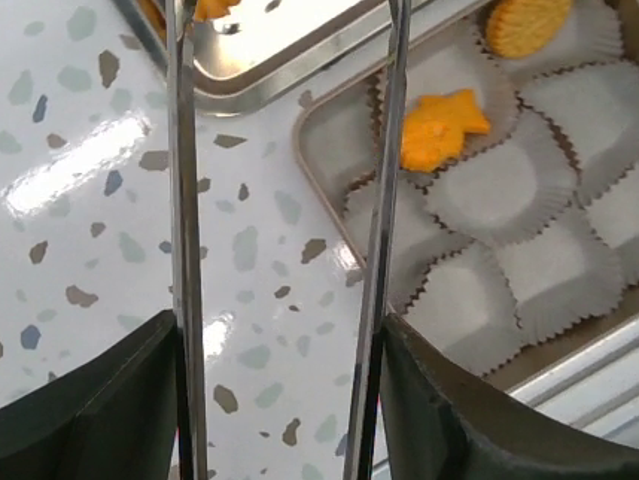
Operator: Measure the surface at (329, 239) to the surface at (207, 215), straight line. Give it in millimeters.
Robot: 74 millimeters
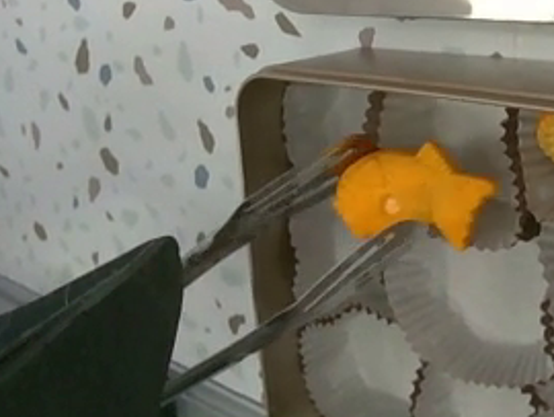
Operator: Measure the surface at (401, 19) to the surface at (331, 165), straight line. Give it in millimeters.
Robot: 68 millimeters
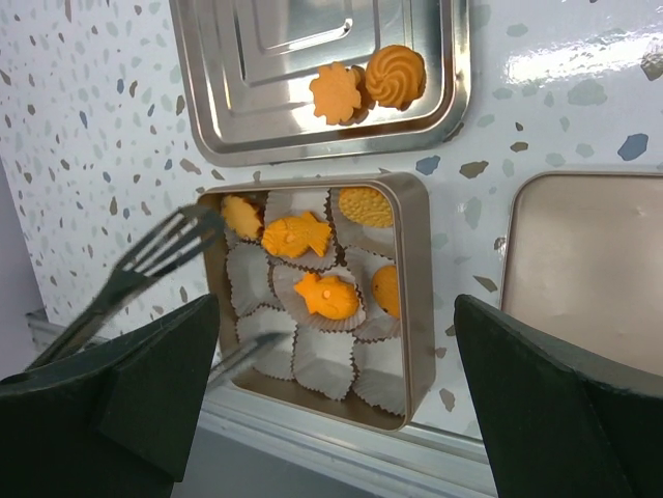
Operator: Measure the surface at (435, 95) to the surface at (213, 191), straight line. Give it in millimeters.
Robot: 182 millimeters
